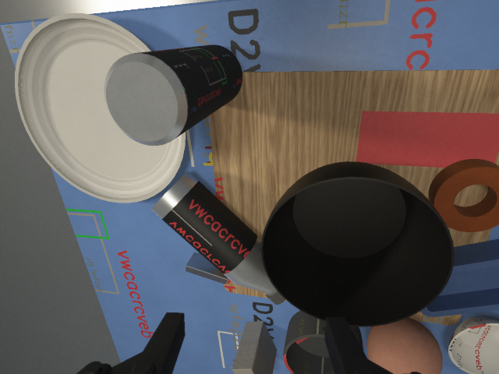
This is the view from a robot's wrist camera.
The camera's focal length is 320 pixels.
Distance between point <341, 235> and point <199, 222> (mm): 149
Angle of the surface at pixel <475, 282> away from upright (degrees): 90
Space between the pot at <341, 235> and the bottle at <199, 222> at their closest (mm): 18
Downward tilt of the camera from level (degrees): 61
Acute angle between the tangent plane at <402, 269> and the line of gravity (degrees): 17
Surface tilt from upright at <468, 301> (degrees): 0
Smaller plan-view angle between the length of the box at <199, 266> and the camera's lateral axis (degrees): 12
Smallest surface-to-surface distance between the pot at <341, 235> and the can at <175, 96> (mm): 87
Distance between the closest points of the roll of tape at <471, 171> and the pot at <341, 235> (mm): 12
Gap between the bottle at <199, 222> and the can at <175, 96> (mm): 70
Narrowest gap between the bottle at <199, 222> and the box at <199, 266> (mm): 13
